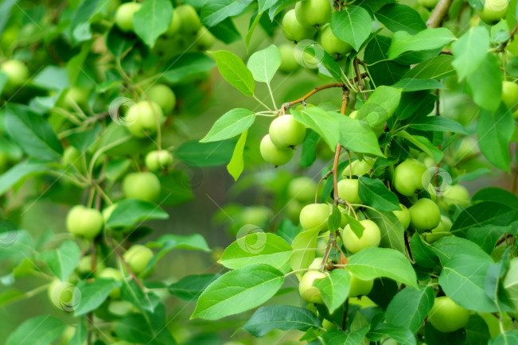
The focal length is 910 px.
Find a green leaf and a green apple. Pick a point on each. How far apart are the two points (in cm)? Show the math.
Green leaf: pixel (239, 292), depth ≈ 62.8 cm
Green apple: pixel (448, 315), depth ≈ 66.6 cm
Difference in the image plane ≈ 15.2 cm
Depth difference = 66.6 - 62.8 = 3.8 cm
Distance = sqrt(difference in the image plane^2 + depth difference^2) = sqrt(15.2^2 + 3.8^2) = 15.7 cm
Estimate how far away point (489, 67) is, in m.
0.604
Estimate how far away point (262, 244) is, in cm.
65.3
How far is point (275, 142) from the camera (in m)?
0.663
